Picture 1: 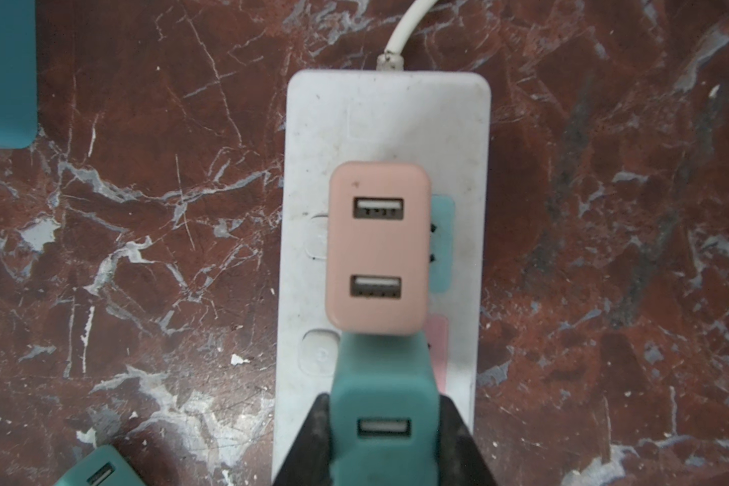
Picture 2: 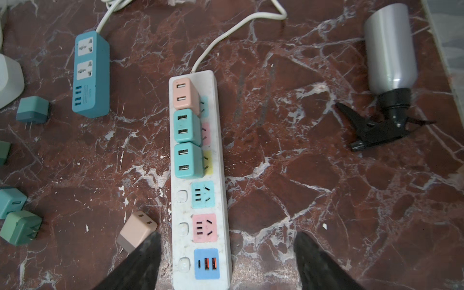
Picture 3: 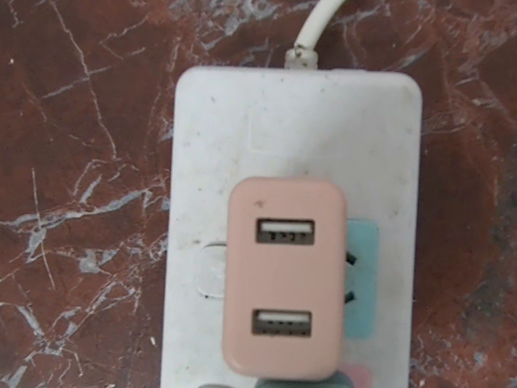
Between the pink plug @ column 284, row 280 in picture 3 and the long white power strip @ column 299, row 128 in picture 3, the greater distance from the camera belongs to the long white power strip.
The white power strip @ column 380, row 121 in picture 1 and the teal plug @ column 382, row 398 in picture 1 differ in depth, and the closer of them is the teal plug.
